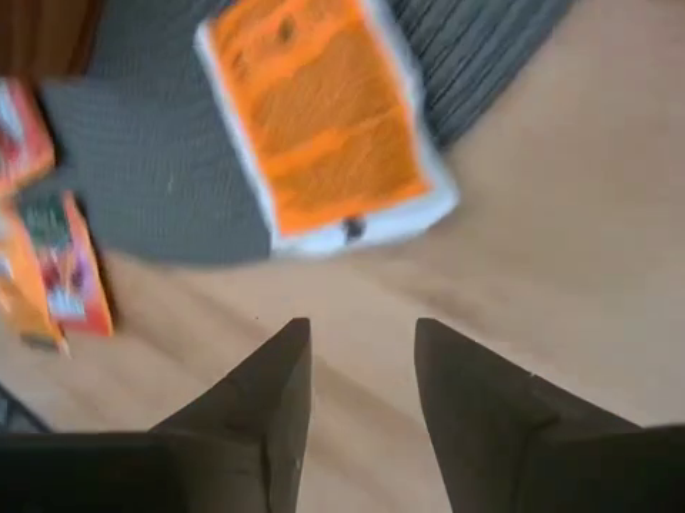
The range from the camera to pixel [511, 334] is 13.3 centimeters.
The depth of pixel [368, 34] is 11.5 centimeters.
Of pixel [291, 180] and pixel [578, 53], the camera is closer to pixel [578, 53].
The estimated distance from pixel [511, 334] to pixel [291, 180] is 7.8 centimeters.
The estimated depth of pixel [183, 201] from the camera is 17.7 centimeters.
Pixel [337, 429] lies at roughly 18.1 centimeters from the camera.
